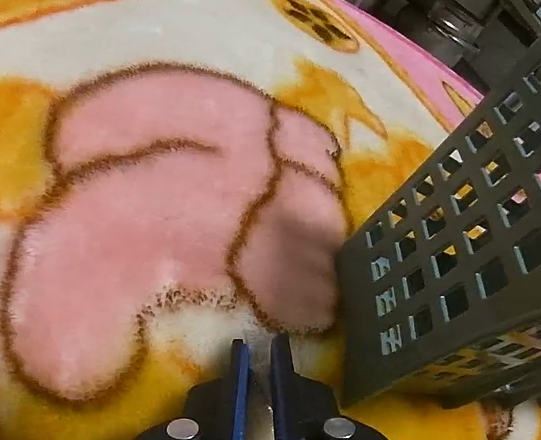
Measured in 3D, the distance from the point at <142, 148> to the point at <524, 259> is 13.4 centimetres.
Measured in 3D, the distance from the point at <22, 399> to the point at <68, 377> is 1.5 centimetres.
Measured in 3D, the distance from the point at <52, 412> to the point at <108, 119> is 11.1 centimetres.
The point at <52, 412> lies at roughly 8.2 centimetres from the camera.
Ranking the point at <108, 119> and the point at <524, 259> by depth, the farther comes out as the point at <108, 119>.
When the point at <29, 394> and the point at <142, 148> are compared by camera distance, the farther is the point at <142, 148>.
